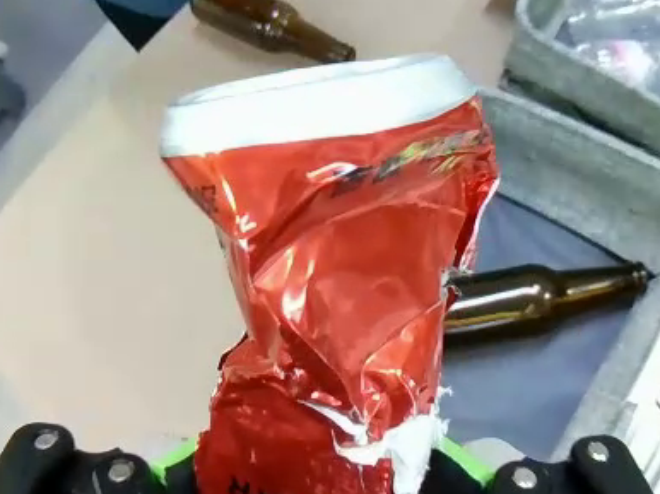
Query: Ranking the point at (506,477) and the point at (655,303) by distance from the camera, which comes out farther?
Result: The point at (655,303) is further away.
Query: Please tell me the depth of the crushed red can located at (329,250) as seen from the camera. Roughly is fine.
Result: The depth is 4 inches.
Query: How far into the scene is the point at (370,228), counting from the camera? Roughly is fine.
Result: It's about 4 inches away.
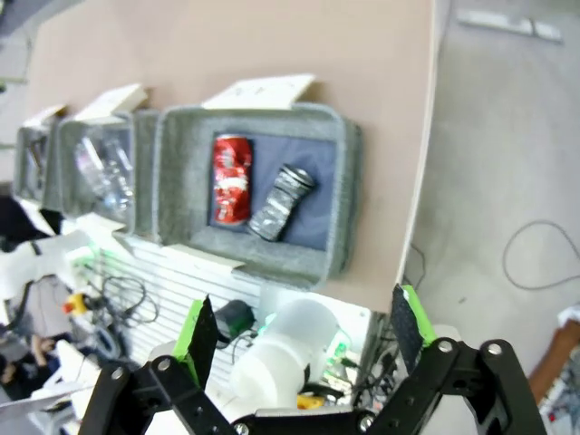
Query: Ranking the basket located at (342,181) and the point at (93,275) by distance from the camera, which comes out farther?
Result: The point at (93,275) is further away.
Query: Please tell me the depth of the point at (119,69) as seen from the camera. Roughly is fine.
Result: The depth is 25 inches.
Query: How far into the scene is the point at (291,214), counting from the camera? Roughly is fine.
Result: It's about 18 inches away.
